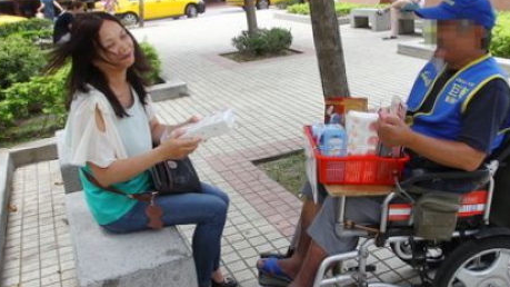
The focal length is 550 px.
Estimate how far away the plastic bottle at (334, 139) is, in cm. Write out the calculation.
Endpoints: (332, 123), (332, 156)
Physical size: about 15.2 cm
Size in the image = 156 - 123 = 33 px
Depth = focal length * physical size / size in the image = 550 * 15.2 / 33 = 253.3 cm
